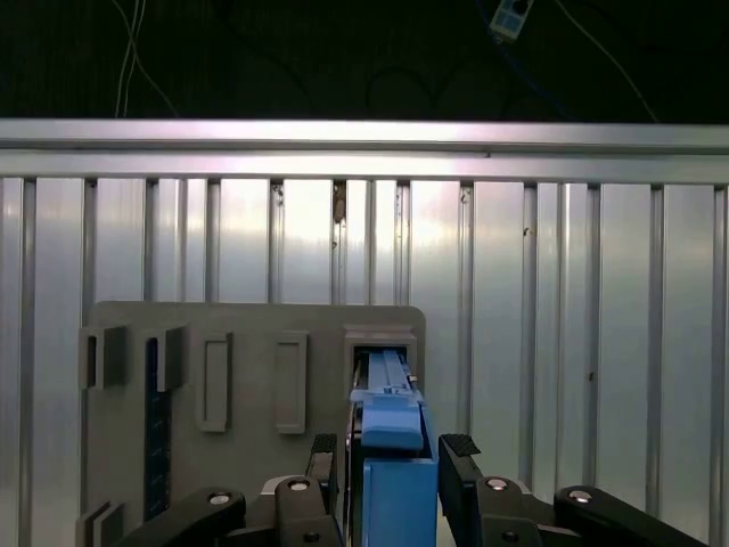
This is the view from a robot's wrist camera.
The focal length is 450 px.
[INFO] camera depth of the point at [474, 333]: 28.4 cm
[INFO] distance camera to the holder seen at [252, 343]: 27.5 cm
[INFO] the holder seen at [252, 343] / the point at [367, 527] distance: 17.5 cm
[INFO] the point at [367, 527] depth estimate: 11.6 cm
